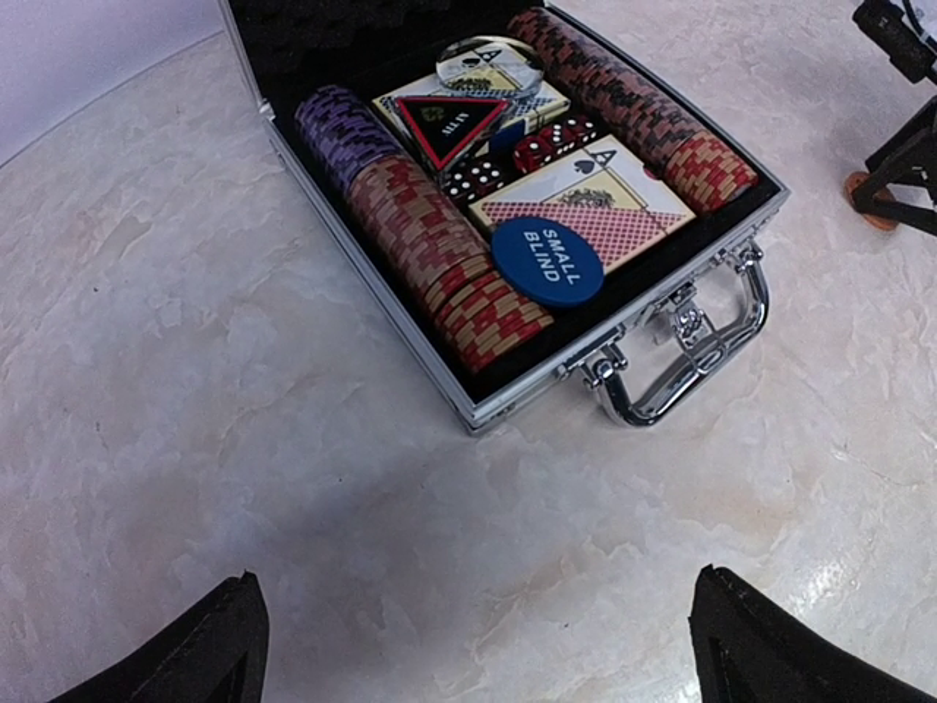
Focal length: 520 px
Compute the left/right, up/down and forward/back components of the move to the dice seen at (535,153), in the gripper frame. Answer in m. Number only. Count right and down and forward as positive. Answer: [0.033, -0.068, 0.207]
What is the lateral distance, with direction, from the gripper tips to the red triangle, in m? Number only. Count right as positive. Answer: -0.013
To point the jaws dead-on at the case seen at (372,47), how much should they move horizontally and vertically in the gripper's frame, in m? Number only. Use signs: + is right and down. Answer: [-0.056, -0.130]
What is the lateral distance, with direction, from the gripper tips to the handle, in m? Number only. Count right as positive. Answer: 0.104
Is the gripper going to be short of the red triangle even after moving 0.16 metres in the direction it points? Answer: yes
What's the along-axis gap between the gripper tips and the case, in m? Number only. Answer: 0.246
